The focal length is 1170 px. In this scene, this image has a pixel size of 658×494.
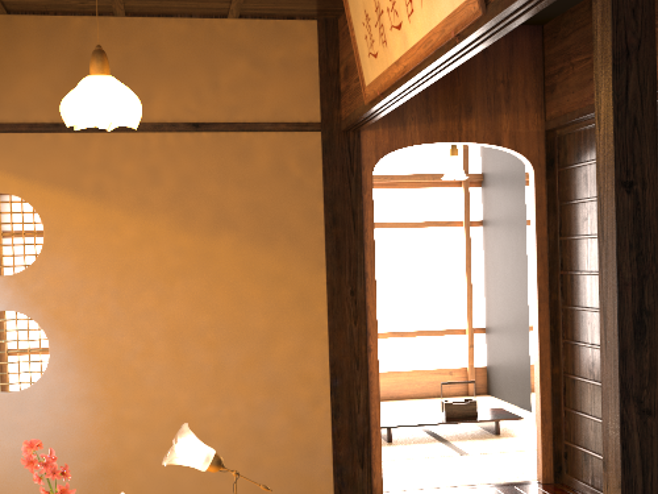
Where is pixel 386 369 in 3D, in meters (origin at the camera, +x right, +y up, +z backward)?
(0.73, -1.57, -14.89)

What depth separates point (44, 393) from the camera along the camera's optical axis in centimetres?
613

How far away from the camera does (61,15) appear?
617 cm

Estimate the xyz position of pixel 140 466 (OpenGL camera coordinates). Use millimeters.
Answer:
(-987, -1156, -6191)

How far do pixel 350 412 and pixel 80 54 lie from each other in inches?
91.9

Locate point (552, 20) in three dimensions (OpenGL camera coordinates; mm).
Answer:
(1221, 1239, -6380)

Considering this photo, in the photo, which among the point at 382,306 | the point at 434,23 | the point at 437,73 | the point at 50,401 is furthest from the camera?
the point at 382,306

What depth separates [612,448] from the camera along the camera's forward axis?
8.33 feet

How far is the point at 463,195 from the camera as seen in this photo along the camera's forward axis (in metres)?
10.7

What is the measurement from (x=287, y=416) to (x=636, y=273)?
13.1 ft

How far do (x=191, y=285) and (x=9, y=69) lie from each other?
1.41m

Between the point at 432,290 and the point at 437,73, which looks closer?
the point at 437,73

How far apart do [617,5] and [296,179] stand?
3904 millimetres

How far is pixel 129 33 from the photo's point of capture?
20.4ft

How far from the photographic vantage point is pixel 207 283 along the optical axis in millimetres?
6253

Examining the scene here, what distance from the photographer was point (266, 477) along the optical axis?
6280 millimetres

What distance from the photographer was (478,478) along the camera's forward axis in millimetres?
6743

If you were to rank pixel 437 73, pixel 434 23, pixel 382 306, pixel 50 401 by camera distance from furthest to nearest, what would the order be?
pixel 382 306 → pixel 50 401 → pixel 437 73 → pixel 434 23

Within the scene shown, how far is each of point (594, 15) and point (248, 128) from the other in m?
3.82

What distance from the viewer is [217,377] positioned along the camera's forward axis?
6.25 m

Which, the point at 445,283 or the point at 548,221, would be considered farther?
the point at 445,283

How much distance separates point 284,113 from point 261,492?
2.03 meters
